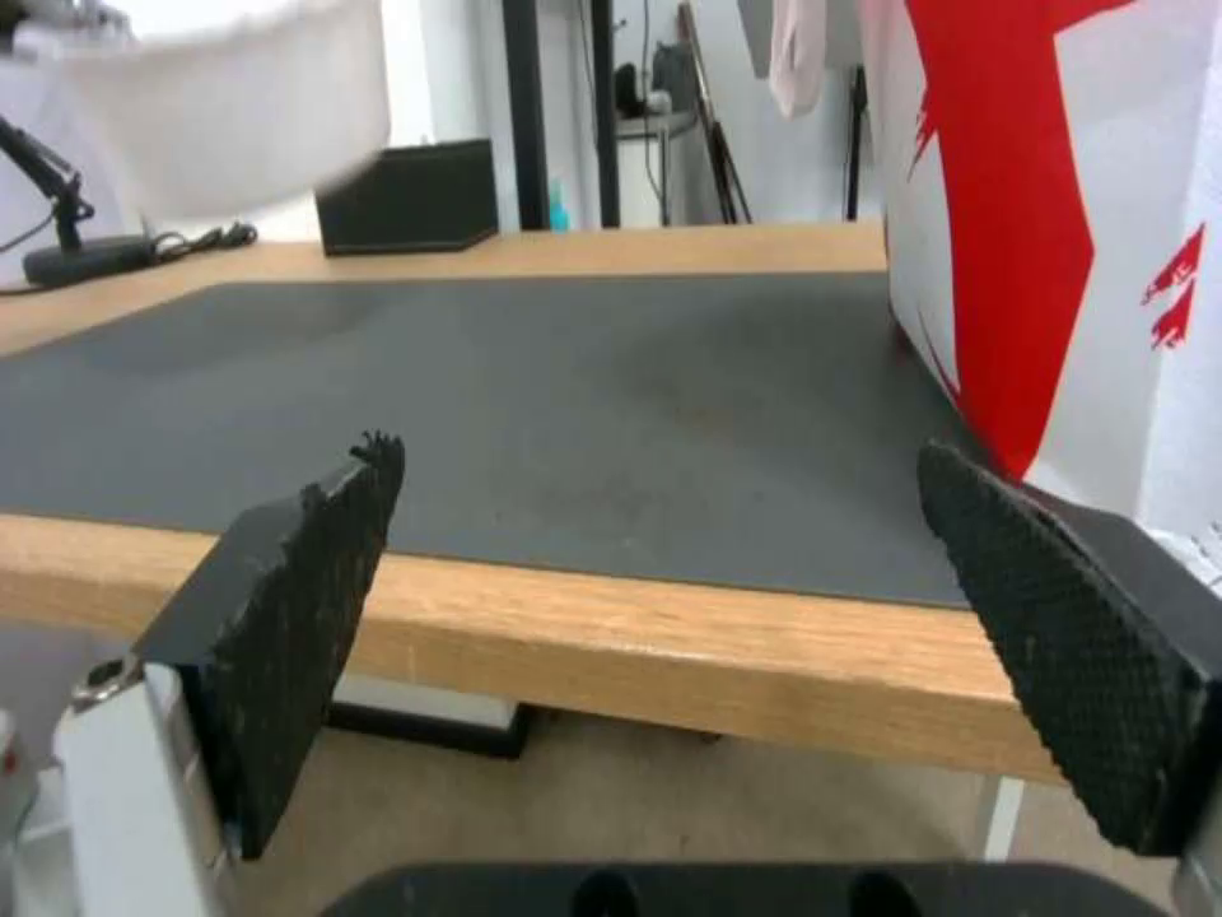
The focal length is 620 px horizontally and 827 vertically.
(1) How long is the black tissue box at (427, 199) in millimetres?
Solution: 227 millimeters
(2) what depth is the red-and-white bag at (1045, 129) at
[millimetres]
Solution: 188 millimeters
(3) distance from the black tissue box at (427, 199) to the red-and-white bag at (1045, 129) in millimetres?
Solution: 707 millimeters
